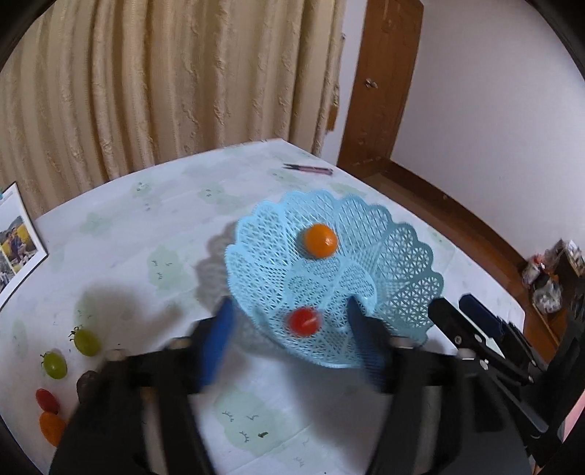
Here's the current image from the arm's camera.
Would the blue basket near (402, 263) sit on the left once the photo is rotated through 180 degrees?
yes

Where should a robot be, right or left of the blue basket near (402, 263), to pull it away from the side edge of the picture it's nearest?
left

